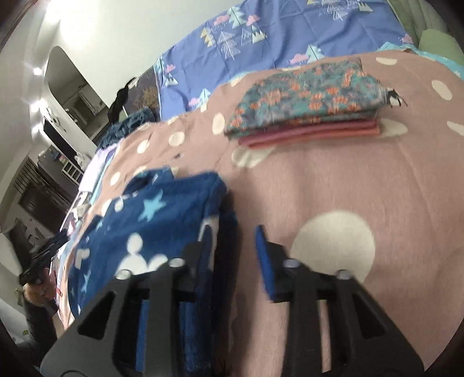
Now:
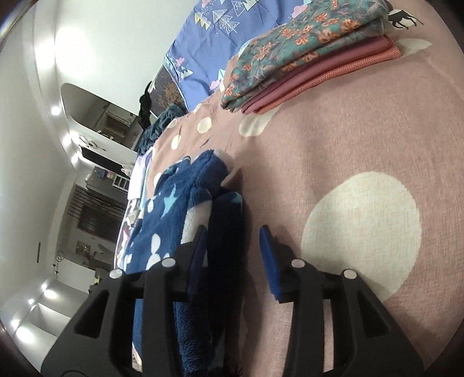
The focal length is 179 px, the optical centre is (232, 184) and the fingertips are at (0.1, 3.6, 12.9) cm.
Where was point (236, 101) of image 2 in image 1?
[239, 133]
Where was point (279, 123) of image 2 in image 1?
[274, 163]
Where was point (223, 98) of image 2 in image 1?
[225, 126]
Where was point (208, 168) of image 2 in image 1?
[216, 187]
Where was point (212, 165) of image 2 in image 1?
[219, 185]
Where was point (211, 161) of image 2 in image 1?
[217, 181]
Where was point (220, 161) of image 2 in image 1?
[223, 183]
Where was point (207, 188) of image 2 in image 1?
[215, 204]
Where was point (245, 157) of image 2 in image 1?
[237, 184]
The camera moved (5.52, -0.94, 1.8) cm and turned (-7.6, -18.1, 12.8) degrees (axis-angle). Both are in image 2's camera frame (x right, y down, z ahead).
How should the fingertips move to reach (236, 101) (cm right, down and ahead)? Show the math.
Same point in image 1: (239, 133)
Lens distortion: small
Without the rotation = (239, 133) rotated by (7.6, 18.1, -12.8) degrees = (284, 95)
Parallax in x = 284 - 236 = 48 px
Pixels from centre = 284 - 232 = 52 px
Depth = (focal length * move right - pixels from centre * move ahead) / parallax = (179 * 5.52 - 52 * 1.8) / 48 = (988.08 - 93.6) / 48 = 894.48 / 48 = 18.6 cm
Right of the camera ~ 0.5 cm
Down from the camera ~ -9.4 cm
From the fingertips = (right, down, depth) - fingertips = (0.5, -9.4, 18.6) - (0.1, 3.6, 12.9) = (0.4, -13.0, 5.7) cm
If I closed now, would that point be between the fingertips? no
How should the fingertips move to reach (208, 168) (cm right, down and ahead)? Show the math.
Same point in image 1: (216, 187)
Lens distortion: small
Without the rotation = (216, 187) rotated by (7.6, 18.1, -12.8) degrees = (271, 160)
Parallax in x = 271 - 208 = 63 px
Pixels from centre = 271 - 232 = 39 px
Depth = (focal length * move right - pixels from centre * move ahead) / parallax = (179 * 5.52 - 39 * 1.8) / 63 = (988.08 - 70.2) / 63 = 917.88 / 63 = 14.6 cm
Right of the camera = (x - centre x) * depth / focal length = (208 - 232) * 14.6 / 179 = -2.0 cm
Down from the camera = (y - centre y) * depth / focal length = (168 - 184) * 14.6 / 179 = -1.3 cm
From the fingertips = (right, down, depth) - fingertips = (-2.0, -1.3, 14.6) - (0.1, 3.6, 12.9) = (-2.1, -4.9, 1.7) cm
If I closed now, would that point be between the fingertips? no
